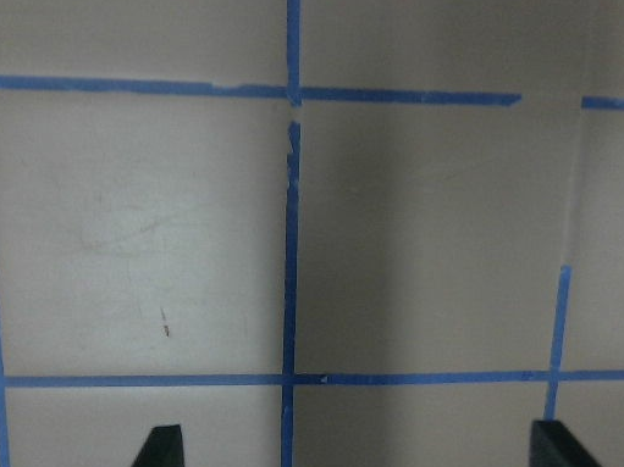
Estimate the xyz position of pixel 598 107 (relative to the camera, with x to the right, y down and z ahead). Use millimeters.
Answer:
(237, -104, 469)

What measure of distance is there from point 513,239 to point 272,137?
0.729 ft

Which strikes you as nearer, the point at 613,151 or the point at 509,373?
the point at 613,151

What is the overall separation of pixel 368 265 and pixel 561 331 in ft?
0.614

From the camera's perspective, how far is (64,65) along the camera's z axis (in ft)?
1.398

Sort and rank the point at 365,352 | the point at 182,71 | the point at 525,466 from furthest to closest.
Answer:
the point at 525,466 > the point at 365,352 > the point at 182,71

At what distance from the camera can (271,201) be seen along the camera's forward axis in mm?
461

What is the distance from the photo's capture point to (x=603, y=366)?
517mm

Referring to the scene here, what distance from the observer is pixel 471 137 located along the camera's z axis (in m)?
0.465

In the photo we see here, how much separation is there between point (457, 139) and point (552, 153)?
83 mm

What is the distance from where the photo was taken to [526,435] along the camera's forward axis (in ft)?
1.721

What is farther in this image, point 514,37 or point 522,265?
point 522,265

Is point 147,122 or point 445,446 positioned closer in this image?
point 147,122

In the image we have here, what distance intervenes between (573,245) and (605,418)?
0.568 ft

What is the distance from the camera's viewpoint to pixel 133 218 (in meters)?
0.454

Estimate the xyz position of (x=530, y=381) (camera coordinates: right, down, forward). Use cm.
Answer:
(19.8, 13.4, 51.4)

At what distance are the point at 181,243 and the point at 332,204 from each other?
128 millimetres

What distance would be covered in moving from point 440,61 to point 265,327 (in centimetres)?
26.1

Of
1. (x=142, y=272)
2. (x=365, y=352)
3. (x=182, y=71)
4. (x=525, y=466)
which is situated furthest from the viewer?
(x=525, y=466)

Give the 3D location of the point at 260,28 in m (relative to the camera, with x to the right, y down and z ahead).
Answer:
(-0.039, -0.157, 0.433)

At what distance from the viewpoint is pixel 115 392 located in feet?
1.580

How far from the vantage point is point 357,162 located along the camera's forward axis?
46.1cm

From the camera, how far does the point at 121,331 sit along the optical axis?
47.2 cm
